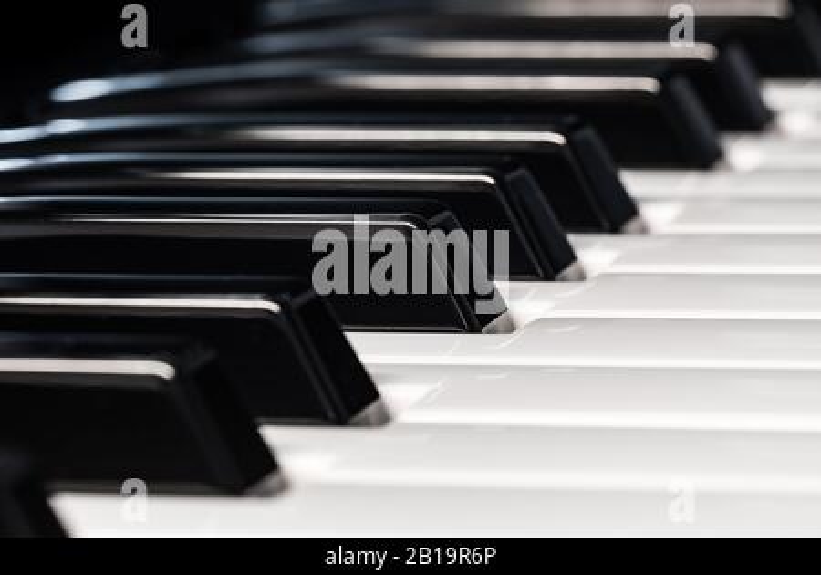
the surface at (174,480)-the black piano key at (369,88) closer to camera - The surface at (174,480).
the surface at (59,457) depth estimate - 313 millimetres.
the black piano key at (369,88) distance from the surface at (192,464) - 146 millimetres.
the surface at (561,364) depth from viewpoint - 344 millimetres.
